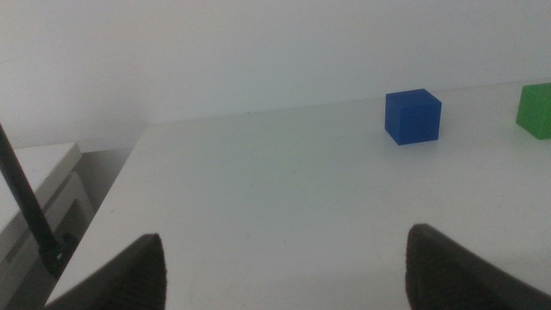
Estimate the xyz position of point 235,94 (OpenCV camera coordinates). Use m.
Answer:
(-0.064, -0.097, 0.637)

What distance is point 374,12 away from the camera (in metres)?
0.578

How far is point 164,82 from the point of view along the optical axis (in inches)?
24.66

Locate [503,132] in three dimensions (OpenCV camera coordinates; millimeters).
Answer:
(289, -29, 502)

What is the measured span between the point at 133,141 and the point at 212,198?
28.8 cm

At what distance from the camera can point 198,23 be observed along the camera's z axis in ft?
1.909

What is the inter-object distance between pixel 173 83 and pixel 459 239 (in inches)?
18.30

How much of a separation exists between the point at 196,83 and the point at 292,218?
0.316 m

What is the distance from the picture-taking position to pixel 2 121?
0.658 meters

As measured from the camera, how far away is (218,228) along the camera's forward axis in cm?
40.6

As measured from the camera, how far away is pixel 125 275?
90mm

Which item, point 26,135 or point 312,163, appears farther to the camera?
point 26,135

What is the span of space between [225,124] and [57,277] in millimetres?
310

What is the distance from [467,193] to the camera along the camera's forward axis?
403mm

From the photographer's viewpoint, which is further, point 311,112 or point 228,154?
point 311,112

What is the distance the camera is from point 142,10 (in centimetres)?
57.2

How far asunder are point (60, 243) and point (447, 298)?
0.523 m

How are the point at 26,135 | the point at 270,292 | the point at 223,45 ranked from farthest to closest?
the point at 26,135, the point at 223,45, the point at 270,292

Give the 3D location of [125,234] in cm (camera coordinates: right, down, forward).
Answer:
(-15.8, 8.3, 41.9)

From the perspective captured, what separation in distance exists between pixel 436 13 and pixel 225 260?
46.4 cm

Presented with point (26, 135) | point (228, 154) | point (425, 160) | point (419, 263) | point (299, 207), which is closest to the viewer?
point (419, 263)

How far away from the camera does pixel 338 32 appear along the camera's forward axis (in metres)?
0.591

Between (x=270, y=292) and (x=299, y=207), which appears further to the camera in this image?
(x=299, y=207)
